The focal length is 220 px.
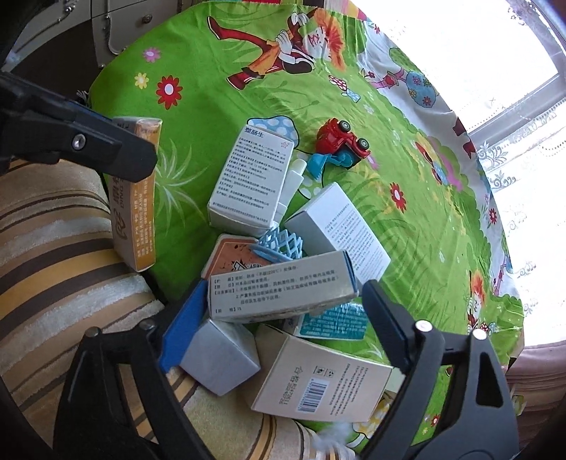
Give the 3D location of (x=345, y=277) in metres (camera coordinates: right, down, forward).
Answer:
(0.027, 0.027, 0.096)

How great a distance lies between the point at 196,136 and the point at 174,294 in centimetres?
13.1

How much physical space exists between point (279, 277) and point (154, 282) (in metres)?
0.097

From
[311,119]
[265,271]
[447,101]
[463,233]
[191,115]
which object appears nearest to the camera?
[265,271]

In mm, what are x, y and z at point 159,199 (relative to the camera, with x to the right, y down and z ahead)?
(-95, -15, 143)

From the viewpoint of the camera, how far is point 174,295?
132 mm

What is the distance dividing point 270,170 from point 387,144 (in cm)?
22.9

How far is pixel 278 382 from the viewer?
9.2 cm

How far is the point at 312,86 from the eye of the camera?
10.04 inches

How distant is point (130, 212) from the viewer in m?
0.084

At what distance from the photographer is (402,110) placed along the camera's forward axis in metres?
0.365

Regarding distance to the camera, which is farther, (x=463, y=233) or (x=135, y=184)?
(x=463, y=233)

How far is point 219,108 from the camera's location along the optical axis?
185mm

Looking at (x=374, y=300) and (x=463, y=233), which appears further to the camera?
(x=463, y=233)

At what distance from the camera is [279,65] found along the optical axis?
0.243 meters

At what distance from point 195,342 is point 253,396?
4.3cm

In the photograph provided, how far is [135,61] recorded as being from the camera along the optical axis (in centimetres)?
12.9

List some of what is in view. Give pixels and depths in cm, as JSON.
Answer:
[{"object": "grey cube", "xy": [221, 357], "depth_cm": 9.2}, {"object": "teal packet", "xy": [336, 322], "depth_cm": 13.4}, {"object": "orange card", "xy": [230, 254], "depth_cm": 13.4}, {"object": "barcoded box", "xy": [322, 380], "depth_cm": 10.1}, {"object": "red toy car", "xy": [339, 139], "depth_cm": 19.6}]
